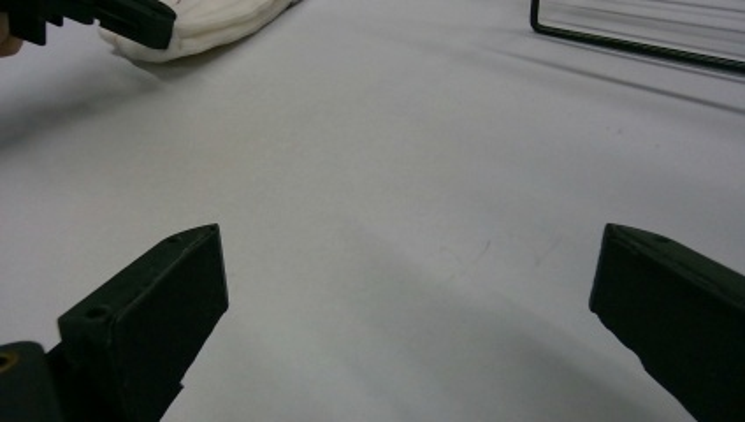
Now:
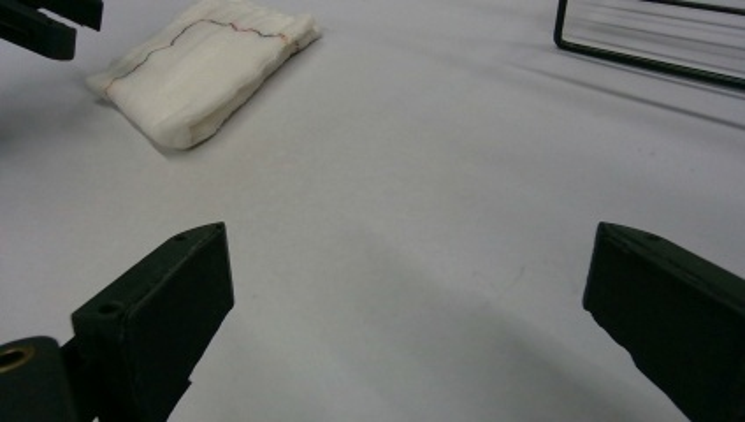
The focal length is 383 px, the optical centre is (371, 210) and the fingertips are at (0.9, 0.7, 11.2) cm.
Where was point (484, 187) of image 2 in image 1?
[462, 171]
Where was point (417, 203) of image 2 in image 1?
[397, 187]
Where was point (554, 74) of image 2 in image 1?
[532, 58]
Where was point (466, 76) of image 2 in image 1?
[443, 61]
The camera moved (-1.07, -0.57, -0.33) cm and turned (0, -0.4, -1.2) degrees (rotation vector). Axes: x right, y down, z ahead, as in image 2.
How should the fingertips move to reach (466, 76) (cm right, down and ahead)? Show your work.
In image 1: (443, 61)
Lens distortion: small
Without the rotation = (443, 61) rotated by (0, 0.4, 1.2) degrees = (449, 62)
Disparity in x = 449 - 466 = -17 px
Pixels from centre = 449 - 371 = 78 px
Depth = (focal length * move right - pixels from centre * move ahead) / disparity = (383 * (-1.07) - 78 * (-0.33)) / (-17) = (-409.81 - (-25.74)) / (-17) = -384.07 / (-17) = 22.6 cm
Right of the camera = (x - centre x) * depth / focal length = (466 - 371) * 22.6 / 383 = 5.6 cm
Down from the camera = (y - centre y) * depth / focal length = (76 - 210) * 22.6 / 383 = -7.9 cm
Offset = (right, down, depth) - fingertips = (5.6, -7.9, 22.6) - (0.9, 0.7, 11.2) = (4.7, -8.6, 11.4) cm
Between the fingers? no
